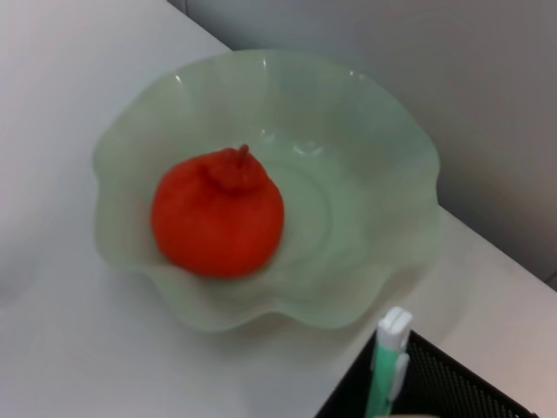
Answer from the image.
From the lens, the surface at (23,25) is about 19 in away.
The distance between the lens and the surface at (272,295) is 14 in.
Relative to the camera, the surface at (530,128) sits at a depth of 13 in.
The distance between the lens and the surface at (23,390) is 12 in.
In camera coordinates, the surface at (116,332) has a depth of 13 in.
From the viewpoint of this photo, the surface at (233,338) is 13 in away.
From the viewpoint of this photo, the surface at (266,287) is 14 in away.
